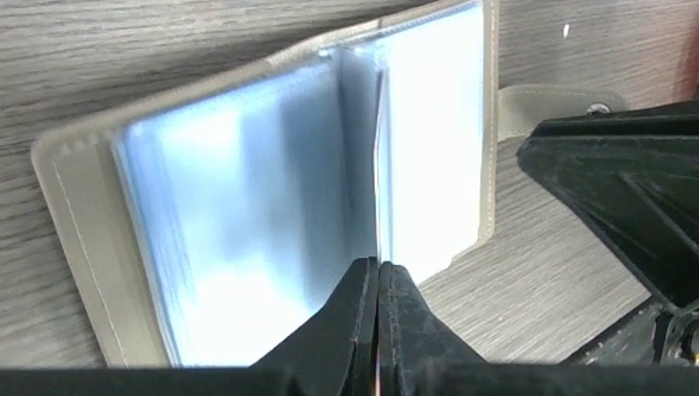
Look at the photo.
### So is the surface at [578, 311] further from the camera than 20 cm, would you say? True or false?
True

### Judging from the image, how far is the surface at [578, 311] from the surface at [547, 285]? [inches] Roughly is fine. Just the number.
2

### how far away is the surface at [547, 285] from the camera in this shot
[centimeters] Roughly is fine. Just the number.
31

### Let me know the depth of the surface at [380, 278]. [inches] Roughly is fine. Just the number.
5

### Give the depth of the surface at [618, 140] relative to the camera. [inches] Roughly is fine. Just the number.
8

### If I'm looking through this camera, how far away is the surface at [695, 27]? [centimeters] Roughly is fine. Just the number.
33

